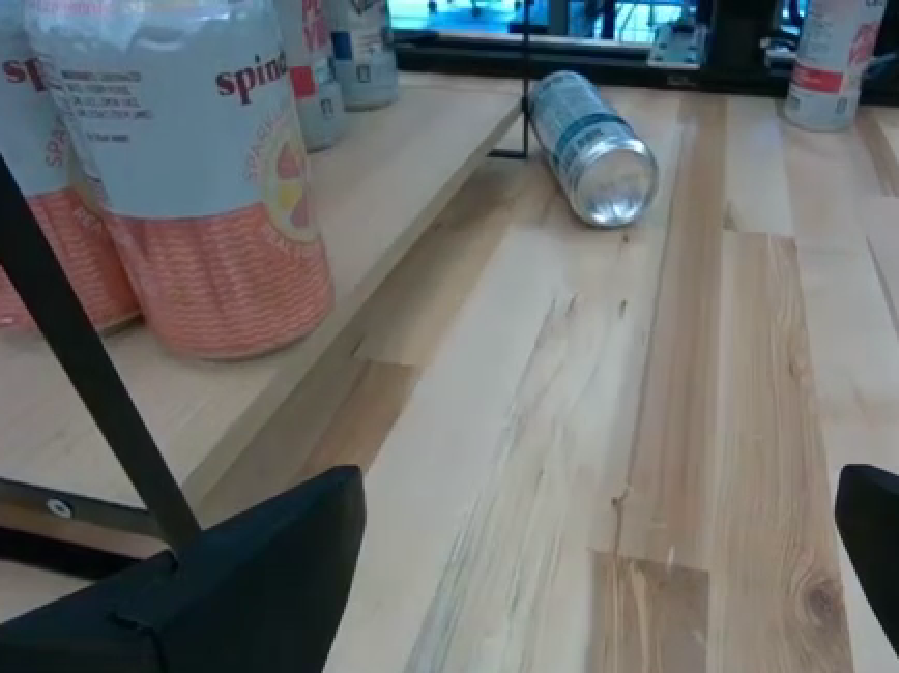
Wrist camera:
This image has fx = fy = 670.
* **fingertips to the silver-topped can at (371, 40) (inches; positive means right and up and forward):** (-4.8, 4.6, 15.5)
